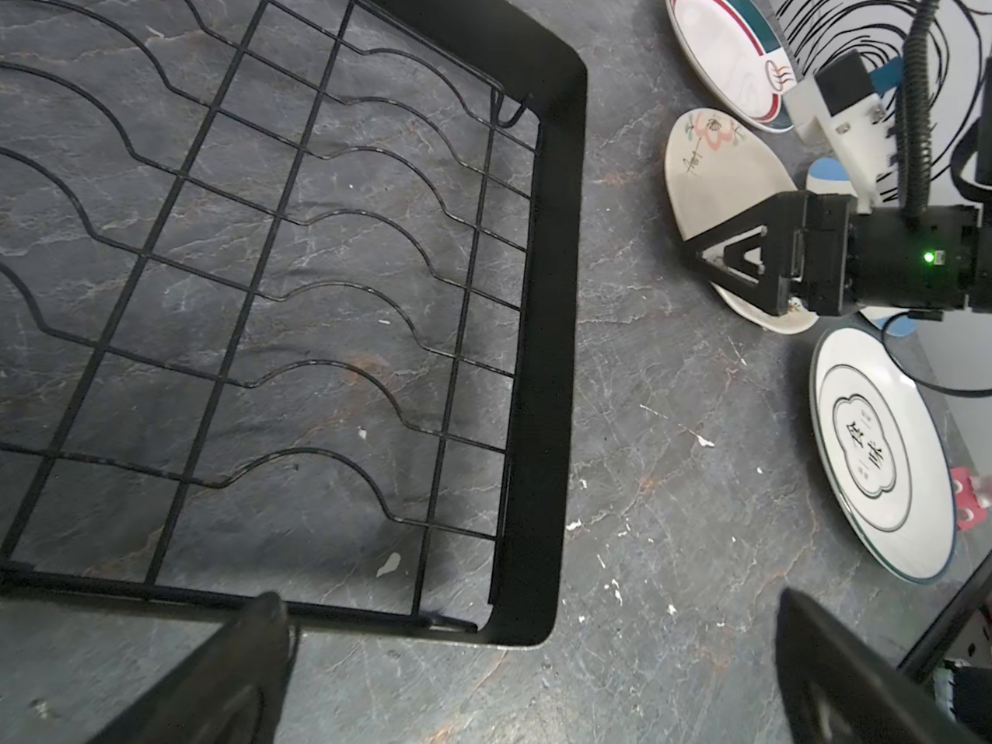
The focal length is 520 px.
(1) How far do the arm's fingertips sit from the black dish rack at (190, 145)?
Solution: Looks like 234 mm.
